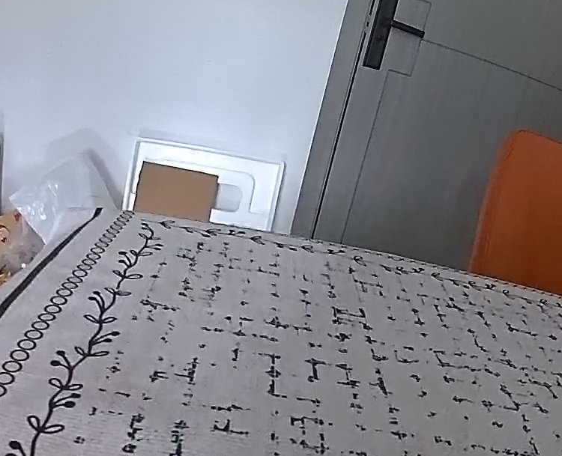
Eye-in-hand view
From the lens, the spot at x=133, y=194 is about 170.4 centimeters away.
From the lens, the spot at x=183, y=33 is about 160.7 centimeters away.
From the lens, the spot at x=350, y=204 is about 176.2 centimeters away.
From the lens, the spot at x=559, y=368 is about 38.6 centimeters away.
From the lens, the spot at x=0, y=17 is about 156.0 centimeters away.
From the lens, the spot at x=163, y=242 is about 45.6 centimeters away.
